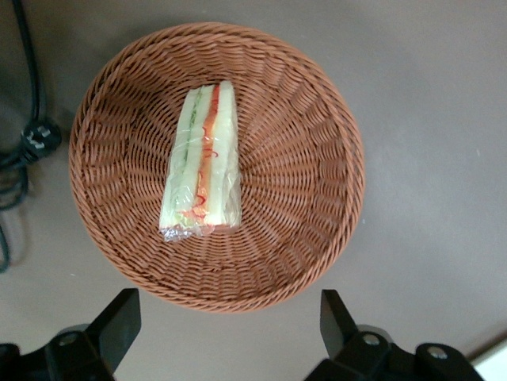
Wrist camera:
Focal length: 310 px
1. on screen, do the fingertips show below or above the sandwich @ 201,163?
In the picture, the fingertips are below the sandwich @ 201,163.
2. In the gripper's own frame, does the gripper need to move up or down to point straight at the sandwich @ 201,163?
It's up.
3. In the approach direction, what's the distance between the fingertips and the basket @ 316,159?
Looks like 0.179 m.
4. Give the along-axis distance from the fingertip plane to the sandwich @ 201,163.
Around 0.100 m forward.
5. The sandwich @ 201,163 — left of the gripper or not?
yes
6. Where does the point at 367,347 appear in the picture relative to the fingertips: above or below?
The point at 367,347 appears below the fingertips in the picture.
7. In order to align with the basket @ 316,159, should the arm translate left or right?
right
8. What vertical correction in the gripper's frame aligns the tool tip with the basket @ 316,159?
Move the gripper 0.062 m up.
